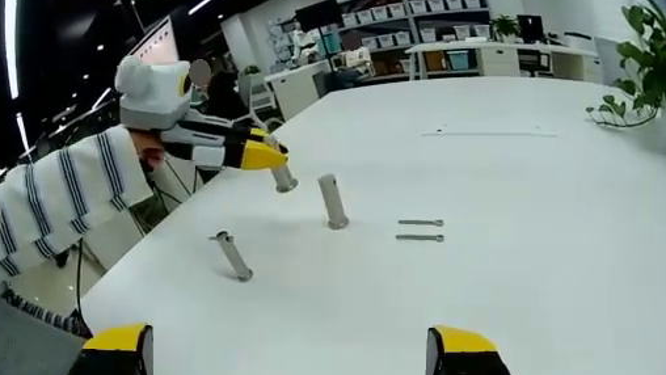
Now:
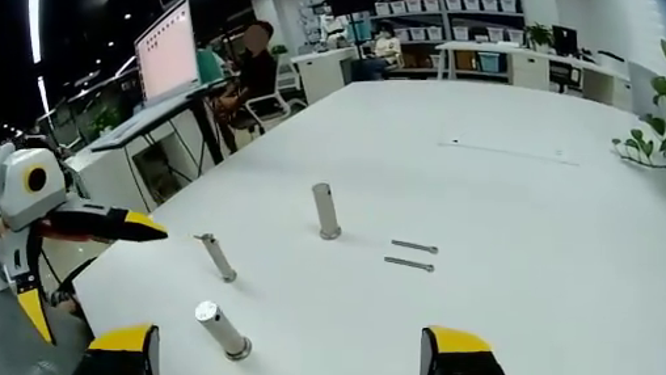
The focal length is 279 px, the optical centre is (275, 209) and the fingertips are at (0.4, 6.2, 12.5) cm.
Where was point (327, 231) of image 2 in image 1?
[334, 221]
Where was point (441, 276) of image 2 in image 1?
[449, 246]
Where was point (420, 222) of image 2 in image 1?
[421, 202]
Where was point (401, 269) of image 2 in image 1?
[410, 245]
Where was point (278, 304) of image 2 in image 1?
[296, 294]
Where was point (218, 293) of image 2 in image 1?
[233, 292]
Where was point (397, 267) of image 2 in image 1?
[406, 244]
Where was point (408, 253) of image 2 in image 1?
[416, 229]
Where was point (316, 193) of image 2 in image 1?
[322, 184]
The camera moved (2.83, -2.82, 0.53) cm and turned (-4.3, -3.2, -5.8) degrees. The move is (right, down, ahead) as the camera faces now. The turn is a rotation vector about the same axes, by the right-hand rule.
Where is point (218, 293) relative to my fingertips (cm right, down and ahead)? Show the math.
Match in image 1: (233, 292)
Lens distortion: small
Corrected for the turn = (233, 292) rotated by (4.3, 3.2, 5.8) degrees = (243, 265)
Shift in y = 265 - 293 = -28 px
Pixels from centre = 265 - 209 = 56 px
Depth = (focal length * move down - pixels from centre * move ahead) / shift = (279 * (-2.82) - 56 * 0.53) / (-28) = (-786.78 - 29.68) / (-28) = -816.46 / (-28) = 29.2 cm
Right of the camera: about -6.3 cm
Down from the camera: about 9.2 cm
From the fingertips = (right, down, depth) - fingertips = (-6.3, 9.2, 29.2) - (0.4, 6.2, 12.5) = (-6.7, 3.0, 16.7) cm
Between the fingers? no
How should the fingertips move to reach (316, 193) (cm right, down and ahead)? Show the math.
Match in image 1: (322, 184)
Lens distortion: small
Corrected for the turn = (322, 184) rotated by (4.3, 3.2, 5.8) degrees = (342, 168)
Shift in x = 342 - 316 = 26 px
Pixels from centre = 342 - 275 = 67 px
Depth = (focal length * move right - pixels from centre * move ahead) / shift = (279 * 2.83 - 67 * 0.53) / 26 = (789.57 - 35.51) / 26 = 754.06 / 26 = 29.0 cm
Right of the camera = (x - centre x) * depth / focal length = (316 - 275) * 29.0 / 279 = 4.3 cm
Down from the camera = (y - centre y) * depth / focal length = (193 - 209) * 29.0 / 279 = -1.7 cm
From the fingertips = (right, down, depth) - fingertips = (4.3, -1.7, 29.0) - (0.4, 6.2, 12.5) = (3.9, -7.9, 16.5) cm
Between the fingers? no
